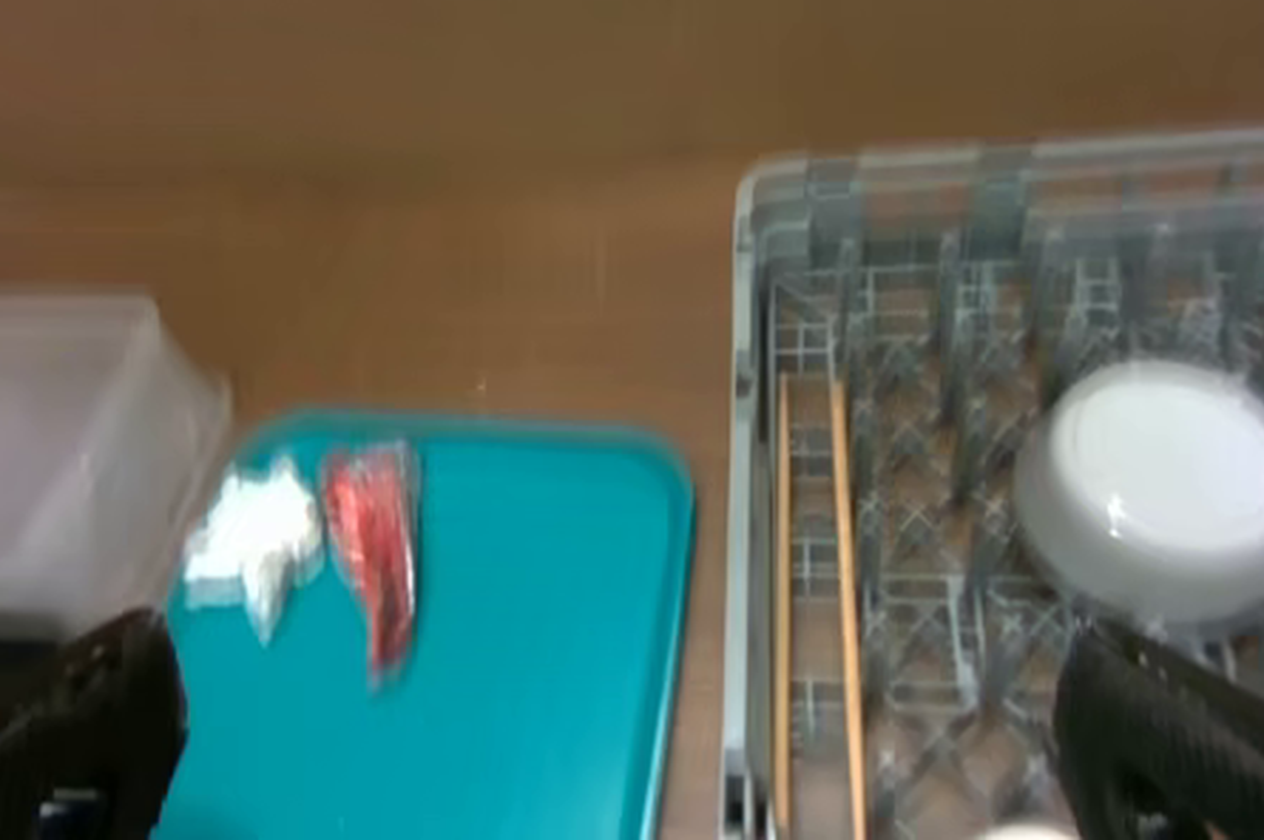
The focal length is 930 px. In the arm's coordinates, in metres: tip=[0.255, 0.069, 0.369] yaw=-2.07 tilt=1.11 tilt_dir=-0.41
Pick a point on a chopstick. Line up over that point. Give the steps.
Chopstick: at (839, 401)
Spot straight below the gripper: below the image
Offset right in the image ≈ 0.059 m
Offset up in the image ≈ 0.261 m
Image right, in the arm's axes = (cos(yaw), sin(yaw)) = (cos(-2.07), sin(-2.07)) = (-0.479, -0.878)
Image up, in the arm's axes = (-sin(yaw), cos(yaw)) = (0.878, -0.479)
Move = offset right * image right + offset up * image up = 0.059 * (-0.479, -0.878) + 0.261 * (0.878, -0.479) = (0.201, -0.177) m
Goal = tip + move = (0.255, 0.069) + (0.201, -0.177) = (0.456, -0.108) m
Distance to move = sqrt(0.201^2 + (-0.177)^2) = 0.268 m
Already lined up (within 0.02 m)? 0.268 >= 0.02, so no
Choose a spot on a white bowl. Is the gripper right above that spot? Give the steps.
White bowl: at (1163, 461)
Spot straight below the gripper: below the image
Offset right in the image ≈ 0.182 m
Offset up in the image ≈ 0.168 m
Image right, in the arm's axes = (cos(yaw), sin(yaw)) = (cos(-2.07), sin(-2.07)) = (-0.479, -0.878)
Image up, in the arm's axes = (-sin(yaw), cos(yaw)) = (0.878, -0.479)
Move = offset right * image right + offset up * image up = 0.182 * (-0.479, -0.878) + 0.168 * (0.878, -0.479) = (0.060, -0.240) m
Goal = tip + move = (0.255, 0.069) + (0.060, -0.240) = (0.315, -0.171) m
Distance to move = sqrt(0.060^2 + (-0.240)^2) = 0.247 m
Lined up (within 0.02 m)? 0.247 >= 0.02, so no
